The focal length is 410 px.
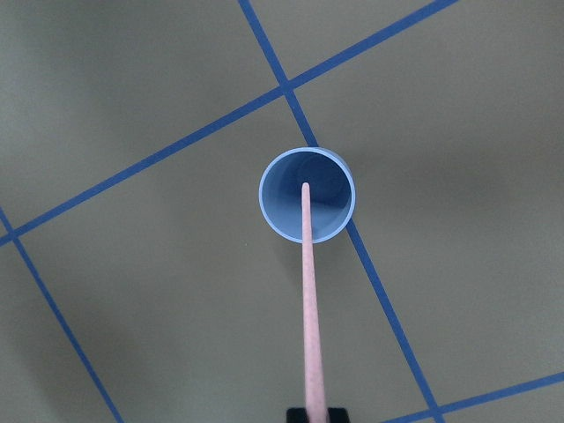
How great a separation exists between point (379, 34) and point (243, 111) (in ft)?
0.50

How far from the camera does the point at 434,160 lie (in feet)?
1.32

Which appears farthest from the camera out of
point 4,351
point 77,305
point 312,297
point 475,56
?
point 4,351

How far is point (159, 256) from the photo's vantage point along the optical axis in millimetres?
490

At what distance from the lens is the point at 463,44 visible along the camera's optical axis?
376 mm

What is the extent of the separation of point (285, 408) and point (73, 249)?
331mm

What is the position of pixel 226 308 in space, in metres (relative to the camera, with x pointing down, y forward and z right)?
(0.118, 0.488, -0.068)

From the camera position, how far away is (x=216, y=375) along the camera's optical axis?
0.51m

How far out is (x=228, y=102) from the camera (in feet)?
1.41

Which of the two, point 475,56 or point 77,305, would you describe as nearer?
point 475,56

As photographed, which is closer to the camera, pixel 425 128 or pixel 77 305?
pixel 425 128

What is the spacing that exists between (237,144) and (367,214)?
0.518 feet

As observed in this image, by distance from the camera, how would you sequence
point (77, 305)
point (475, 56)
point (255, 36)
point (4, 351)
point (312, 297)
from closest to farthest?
1. point (312, 297)
2. point (475, 56)
3. point (255, 36)
4. point (77, 305)
5. point (4, 351)

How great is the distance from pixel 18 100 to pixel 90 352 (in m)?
0.33

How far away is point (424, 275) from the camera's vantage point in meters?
0.43

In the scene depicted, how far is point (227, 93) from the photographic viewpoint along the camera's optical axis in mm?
429

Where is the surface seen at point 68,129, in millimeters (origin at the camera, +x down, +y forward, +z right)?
(-94, 476, -251)

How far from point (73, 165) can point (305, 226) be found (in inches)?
13.77

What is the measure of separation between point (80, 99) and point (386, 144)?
0.34m

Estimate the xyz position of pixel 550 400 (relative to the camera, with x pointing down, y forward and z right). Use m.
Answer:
(0.204, 0.434, 0.286)

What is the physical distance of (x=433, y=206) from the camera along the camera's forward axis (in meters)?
0.41

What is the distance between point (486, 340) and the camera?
17.07 inches

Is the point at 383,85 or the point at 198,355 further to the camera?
the point at 198,355
